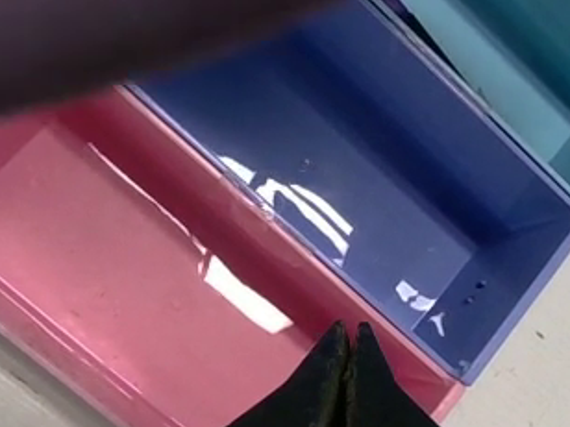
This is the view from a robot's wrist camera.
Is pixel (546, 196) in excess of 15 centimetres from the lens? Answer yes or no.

yes

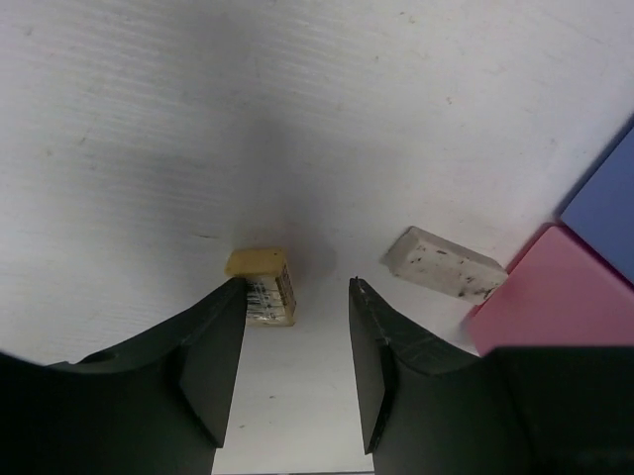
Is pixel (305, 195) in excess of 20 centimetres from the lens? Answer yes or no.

no

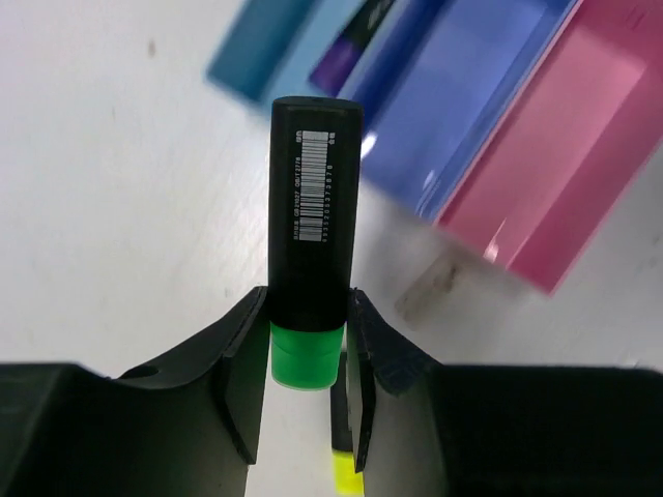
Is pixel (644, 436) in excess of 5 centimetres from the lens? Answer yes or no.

no

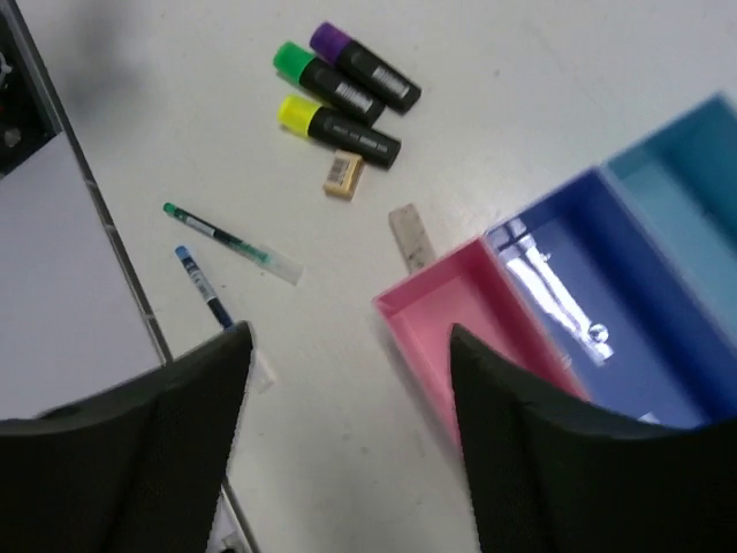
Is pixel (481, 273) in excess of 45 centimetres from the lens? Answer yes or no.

no

